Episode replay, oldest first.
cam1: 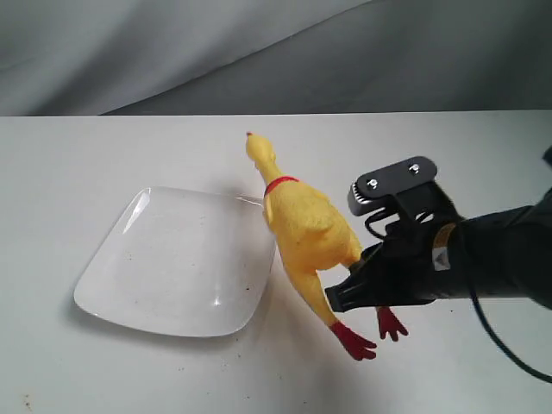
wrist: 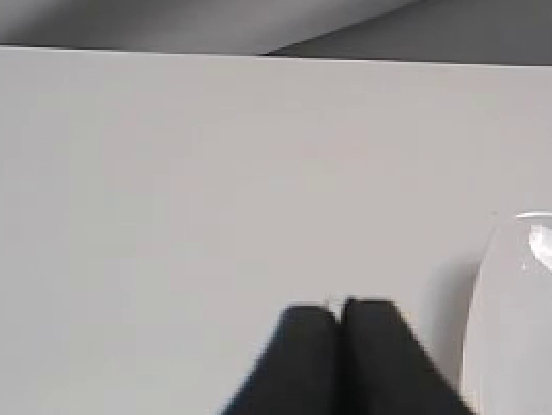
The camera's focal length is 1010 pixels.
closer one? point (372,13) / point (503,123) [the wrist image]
point (503,123)
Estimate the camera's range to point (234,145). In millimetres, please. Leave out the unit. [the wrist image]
503
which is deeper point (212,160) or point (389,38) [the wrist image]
point (389,38)
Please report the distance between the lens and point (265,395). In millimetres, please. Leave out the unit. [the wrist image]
93
